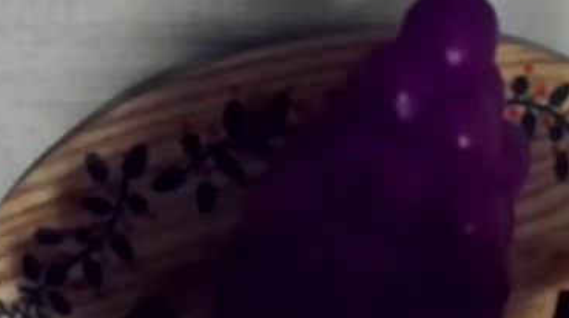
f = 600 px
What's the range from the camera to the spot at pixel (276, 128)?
142 millimetres.
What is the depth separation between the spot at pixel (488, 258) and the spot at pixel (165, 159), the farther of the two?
39 millimetres.
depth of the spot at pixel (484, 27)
98 millimetres.
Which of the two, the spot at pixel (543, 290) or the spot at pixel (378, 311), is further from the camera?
The spot at pixel (543, 290).
